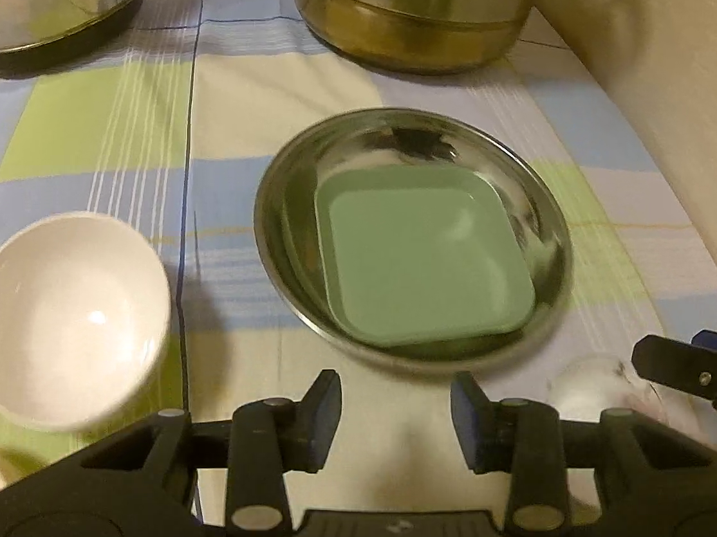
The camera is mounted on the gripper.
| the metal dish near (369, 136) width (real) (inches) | 8.4 |
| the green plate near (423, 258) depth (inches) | 13.4 |
